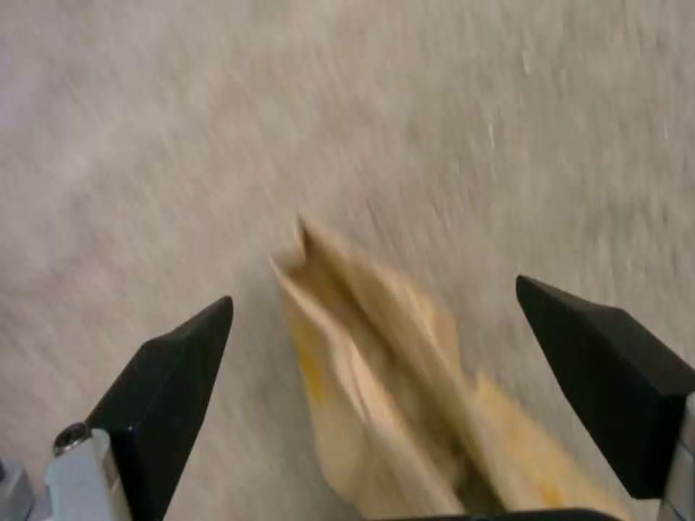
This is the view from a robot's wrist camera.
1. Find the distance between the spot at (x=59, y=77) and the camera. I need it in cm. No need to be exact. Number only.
21
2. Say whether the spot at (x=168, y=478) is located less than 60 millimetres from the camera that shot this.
no
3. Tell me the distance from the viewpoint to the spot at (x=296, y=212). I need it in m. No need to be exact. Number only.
0.19
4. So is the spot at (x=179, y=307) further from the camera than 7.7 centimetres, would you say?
yes
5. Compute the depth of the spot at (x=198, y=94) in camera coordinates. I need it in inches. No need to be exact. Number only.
8
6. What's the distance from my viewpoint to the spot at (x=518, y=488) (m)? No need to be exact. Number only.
0.12
